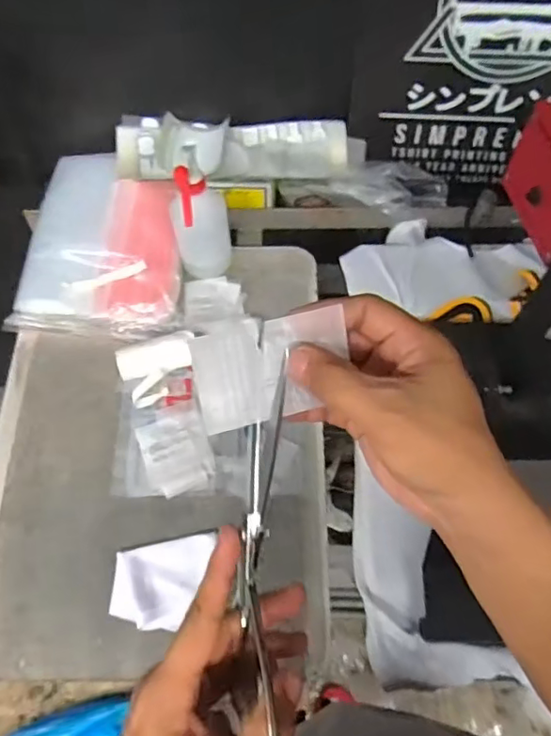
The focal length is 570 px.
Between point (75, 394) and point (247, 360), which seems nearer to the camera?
point (247, 360)

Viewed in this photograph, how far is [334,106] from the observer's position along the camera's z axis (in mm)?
816

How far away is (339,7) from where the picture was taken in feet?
2.395

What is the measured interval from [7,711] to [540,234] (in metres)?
1.465

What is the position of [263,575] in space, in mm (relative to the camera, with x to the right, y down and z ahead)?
(-13, 234, 644)

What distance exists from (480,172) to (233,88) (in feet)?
1.281

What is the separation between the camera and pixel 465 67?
738mm

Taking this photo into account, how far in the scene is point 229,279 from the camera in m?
0.802

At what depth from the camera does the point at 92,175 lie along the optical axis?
0.879 metres

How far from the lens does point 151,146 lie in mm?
826

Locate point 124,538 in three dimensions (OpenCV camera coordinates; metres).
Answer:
(-0.174, 0.197, 0.656)

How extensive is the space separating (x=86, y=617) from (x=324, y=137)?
0.707 metres

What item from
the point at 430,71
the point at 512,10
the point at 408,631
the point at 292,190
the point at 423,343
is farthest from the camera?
the point at 292,190

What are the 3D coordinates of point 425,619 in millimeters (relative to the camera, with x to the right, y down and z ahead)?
(160, 269, 608)

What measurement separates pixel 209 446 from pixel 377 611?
10.49 inches

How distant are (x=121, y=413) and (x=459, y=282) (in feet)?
1.602

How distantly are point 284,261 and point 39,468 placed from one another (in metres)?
0.423

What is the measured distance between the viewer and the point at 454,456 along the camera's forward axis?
0.268 metres

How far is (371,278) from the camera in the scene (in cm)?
81.7

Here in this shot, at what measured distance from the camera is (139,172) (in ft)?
2.744

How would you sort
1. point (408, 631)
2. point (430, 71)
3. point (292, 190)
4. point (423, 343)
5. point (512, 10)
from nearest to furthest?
point (423, 343)
point (408, 631)
point (512, 10)
point (430, 71)
point (292, 190)
